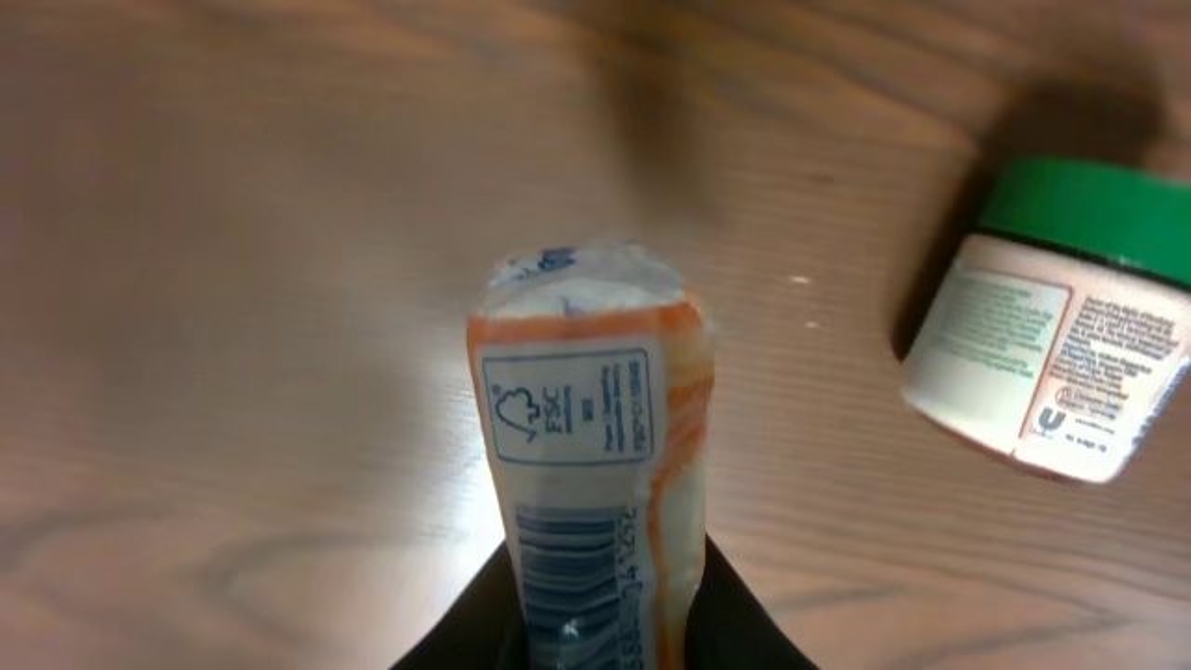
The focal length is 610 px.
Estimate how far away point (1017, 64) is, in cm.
20.6
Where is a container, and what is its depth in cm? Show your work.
Position in the image: (1048, 354)
Opposite edges: (1004, 454), (1137, 171)
Apparent size = sqrt((1137 - 1004)**2 + (454 - 171)**2) = 313 px
Physical size ~ 8.6 cm
Depth = focal length * physical size / apparent size = 610 * 8.6 / 313 = 16.8 cm
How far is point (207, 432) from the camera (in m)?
0.24
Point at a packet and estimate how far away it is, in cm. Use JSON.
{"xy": [588, 332], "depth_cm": 5.4}
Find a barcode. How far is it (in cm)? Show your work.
Position in the image: (564, 536)
Opposite edges: (521, 589), (616, 589)
Apparent size = 616 - 521 = 95 px
Physical size ~ 1.0 cm
Depth = focal length * physical size / apparent size = 610 * 1.0 / 95 = 6.4 cm
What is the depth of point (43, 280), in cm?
22.1
